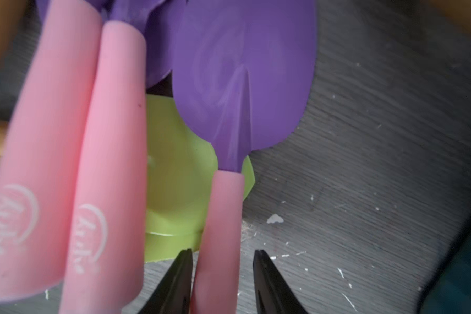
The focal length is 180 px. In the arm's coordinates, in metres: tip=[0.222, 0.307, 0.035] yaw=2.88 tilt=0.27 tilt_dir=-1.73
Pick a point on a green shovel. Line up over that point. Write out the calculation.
Green shovel: at (174, 176)
Going straight down, the gripper lands at: (228, 258)
Error right in the image ≈ -0.030 m
Error up in the image ≈ 0.040 m
Image right, in the arm's axes = (cos(yaw), sin(yaw)) = (cos(2.88), sin(2.88)) = (-0.966, 0.259)
Image up, in the arm's axes = (-sin(yaw), cos(yaw)) = (-0.259, -0.966)
Move = error right × image right + error up × image up = -0.030 × (-0.966, 0.259) + 0.040 × (-0.259, -0.966) = (0.019, -0.046) m
Goal = tip + move = (0.222, 0.307) + (0.019, -0.046) = (0.241, 0.261) m
Length of the move = √(0.019² + (-0.046)²) = 0.050 m
Lined up before the move (within 0.02 m)? 0.050 ≥ 0.02, so no
